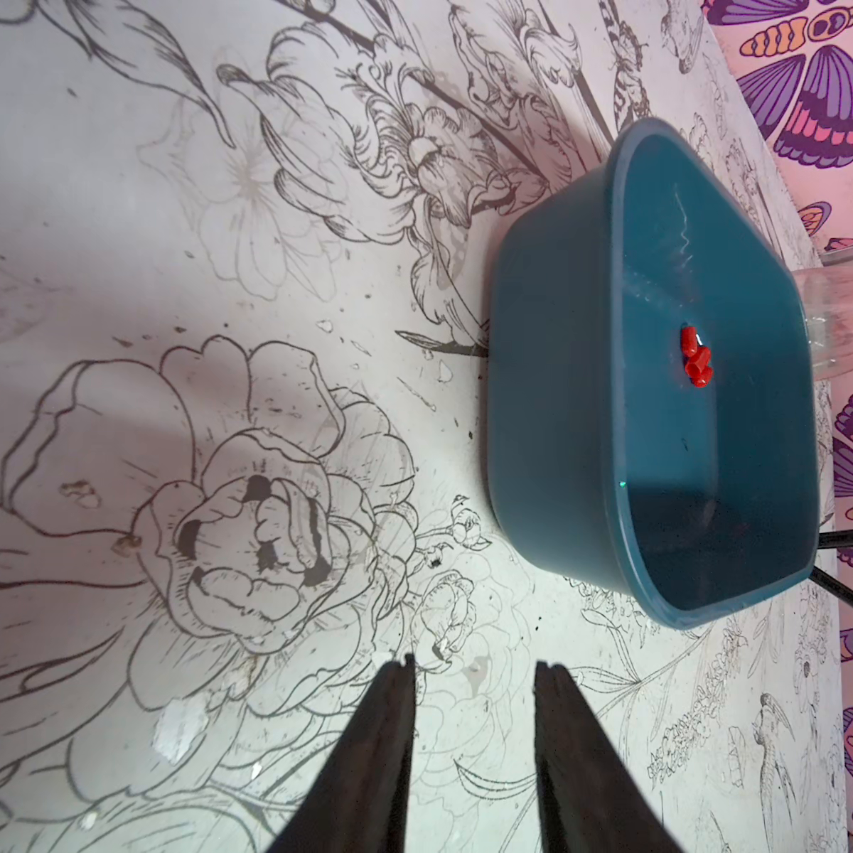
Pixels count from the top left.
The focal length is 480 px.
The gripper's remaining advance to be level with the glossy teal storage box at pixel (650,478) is 157 mm.
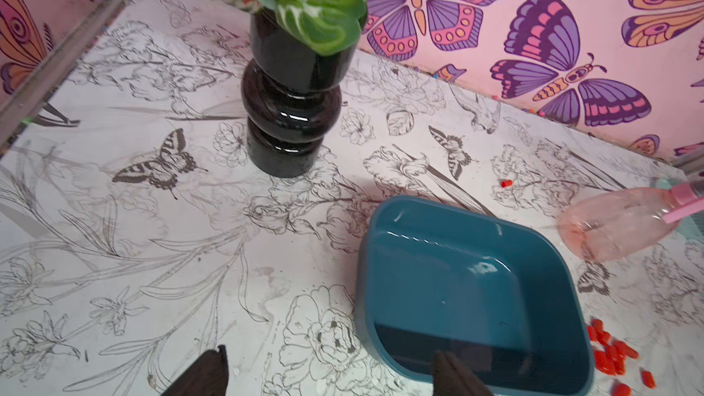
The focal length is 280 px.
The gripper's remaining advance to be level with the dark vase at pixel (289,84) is 189 mm.
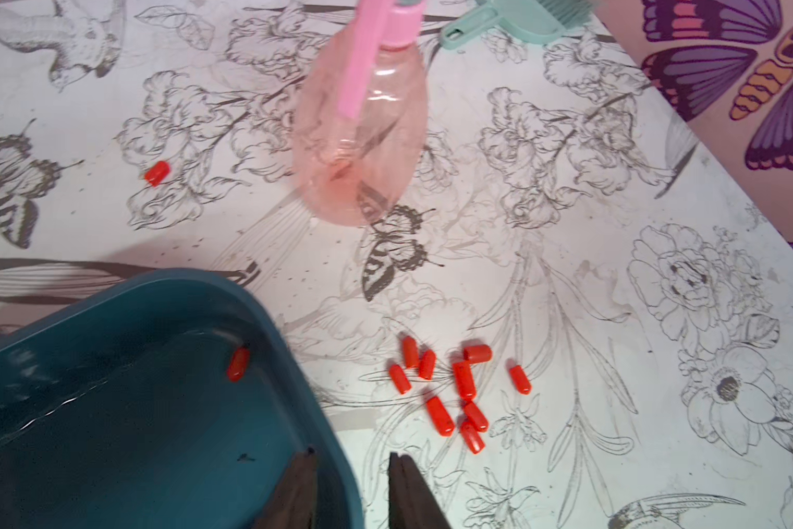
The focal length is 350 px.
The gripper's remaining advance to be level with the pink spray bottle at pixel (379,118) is 128 mm.
